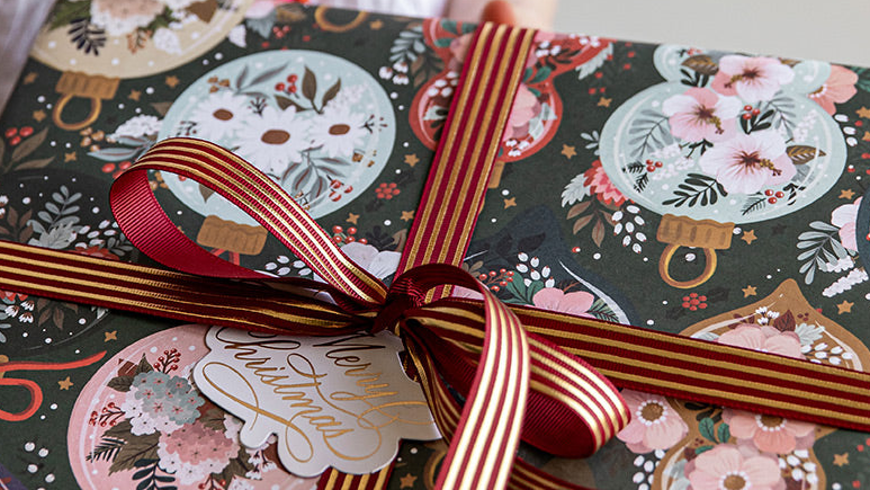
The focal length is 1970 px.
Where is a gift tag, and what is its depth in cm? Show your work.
Position in the image: (316, 397)
Endpoints: (197, 367), (437, 429)
Span in the image = sqrt((437 - 197)**2 + (429 - 367)**2) = 248 px
Physical span ~ 7.9 cm
Distance from the camera = focal length * physical span / span in the image = 1970 * 7.9 / 248 = 62.8 cm
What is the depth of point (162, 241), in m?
0.652
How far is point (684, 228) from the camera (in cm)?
64.5
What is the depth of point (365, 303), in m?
0.631
